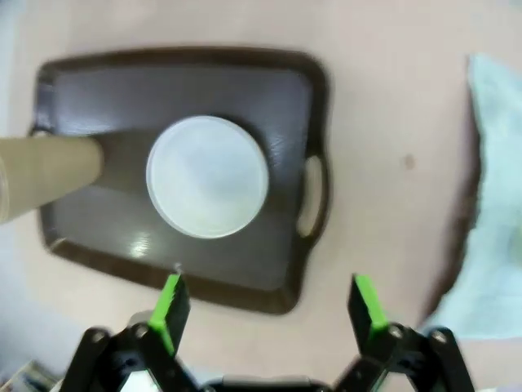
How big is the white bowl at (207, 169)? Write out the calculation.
Actual size ≈ 11.3 cm
Opposite edges: (207, 116), (207, 238)
Size in pixels = 238 - 116 = 122 px
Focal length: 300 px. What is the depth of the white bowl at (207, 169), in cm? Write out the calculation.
Depth = focal length × actual size / size in pixels = 300 × 11.3 / 122 = 27.8 cm
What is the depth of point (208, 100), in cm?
30.3
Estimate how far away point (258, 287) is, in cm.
34.9
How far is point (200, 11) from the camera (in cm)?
28.3
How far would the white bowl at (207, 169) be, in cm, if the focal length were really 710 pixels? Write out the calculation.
Depth = focal length × actual size / size in pixels = 710 × 11.3 / 122 = 65.8 cm
